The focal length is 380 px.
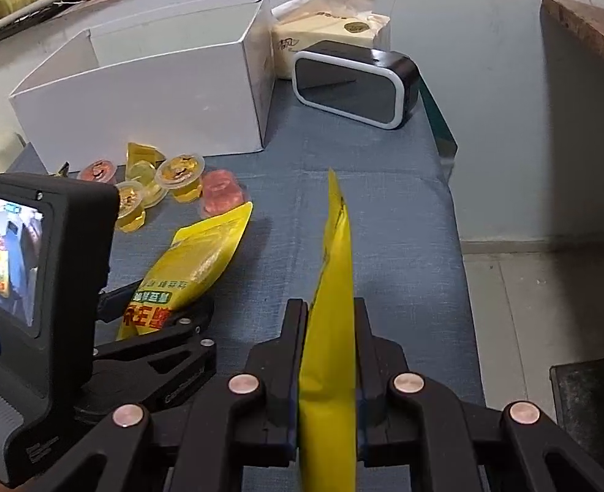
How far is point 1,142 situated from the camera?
74.3 centimetres

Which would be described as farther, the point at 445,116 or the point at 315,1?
the point at 445,116

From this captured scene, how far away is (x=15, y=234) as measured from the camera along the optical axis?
0.111m

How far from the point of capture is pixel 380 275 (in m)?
0.268

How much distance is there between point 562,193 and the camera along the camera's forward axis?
2.580 ft

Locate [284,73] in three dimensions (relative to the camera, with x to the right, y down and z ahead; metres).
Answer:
(-0.025, -0.225, 0.458)

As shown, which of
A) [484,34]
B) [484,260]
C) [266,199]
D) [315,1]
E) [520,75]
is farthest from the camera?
[484,260]

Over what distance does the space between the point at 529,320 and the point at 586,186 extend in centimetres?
38.6

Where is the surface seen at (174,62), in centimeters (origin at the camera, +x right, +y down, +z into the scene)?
(-11.5, -15.9, 29.1)

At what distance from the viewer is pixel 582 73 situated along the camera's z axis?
1.754 feet

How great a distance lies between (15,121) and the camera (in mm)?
751

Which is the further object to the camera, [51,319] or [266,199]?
[266,199]

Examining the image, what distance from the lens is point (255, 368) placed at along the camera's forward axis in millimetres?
87

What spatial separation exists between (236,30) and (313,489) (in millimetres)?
520

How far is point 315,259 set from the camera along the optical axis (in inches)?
11.14

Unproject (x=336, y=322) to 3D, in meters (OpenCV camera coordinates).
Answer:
(0.008, 0.018, 0.086)

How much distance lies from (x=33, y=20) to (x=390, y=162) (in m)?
0.786

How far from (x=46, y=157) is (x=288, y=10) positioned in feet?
1.136

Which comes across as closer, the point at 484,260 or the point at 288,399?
the point at 288,399

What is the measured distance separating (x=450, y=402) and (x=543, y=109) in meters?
0.780

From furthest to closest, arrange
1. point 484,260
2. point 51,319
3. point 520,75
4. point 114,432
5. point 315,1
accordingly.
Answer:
point 484,260
point 520,75
point 315,1
point 51,319
point 114,432

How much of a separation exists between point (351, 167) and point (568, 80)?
57.7cm

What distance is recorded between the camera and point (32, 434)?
9.2cm
